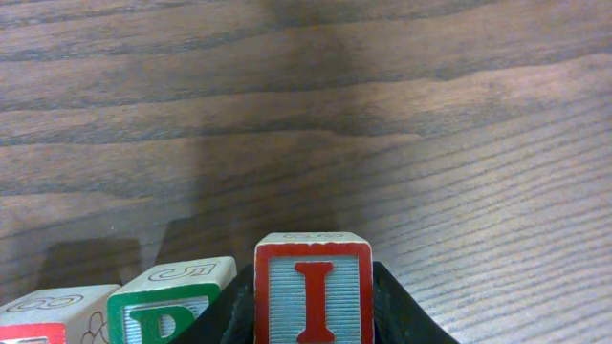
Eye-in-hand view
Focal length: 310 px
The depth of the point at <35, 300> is 97 mm.
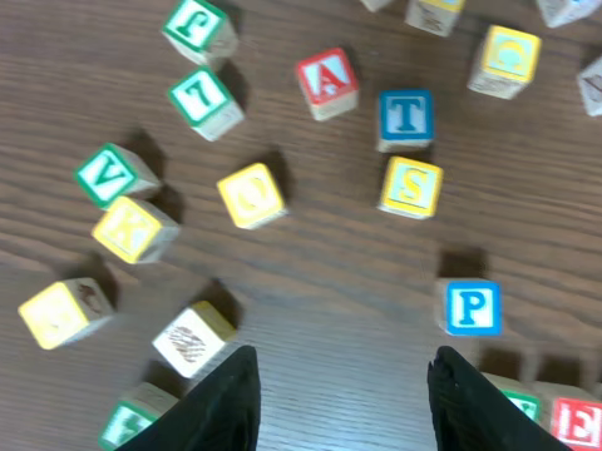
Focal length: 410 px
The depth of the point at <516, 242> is 253 mm.
